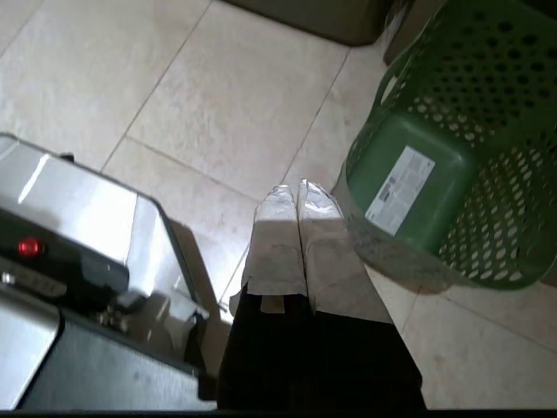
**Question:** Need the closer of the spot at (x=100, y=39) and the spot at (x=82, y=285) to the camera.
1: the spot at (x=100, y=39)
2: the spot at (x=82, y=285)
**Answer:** 2: the spot at (x=82, y=285)

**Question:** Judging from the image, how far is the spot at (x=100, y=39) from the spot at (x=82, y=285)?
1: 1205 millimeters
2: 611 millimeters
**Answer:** 2: 611 millimeters

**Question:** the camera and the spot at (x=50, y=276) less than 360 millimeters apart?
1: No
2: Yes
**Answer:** 1: No

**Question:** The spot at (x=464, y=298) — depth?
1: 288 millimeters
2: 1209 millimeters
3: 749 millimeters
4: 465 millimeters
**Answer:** 3: 749 millimeters

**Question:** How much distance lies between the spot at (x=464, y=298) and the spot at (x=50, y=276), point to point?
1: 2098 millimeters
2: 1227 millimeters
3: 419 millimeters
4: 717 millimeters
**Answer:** 4: 717 millimeters

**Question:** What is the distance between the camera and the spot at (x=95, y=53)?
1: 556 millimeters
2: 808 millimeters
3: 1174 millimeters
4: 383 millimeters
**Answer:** 2: 808 millimeters

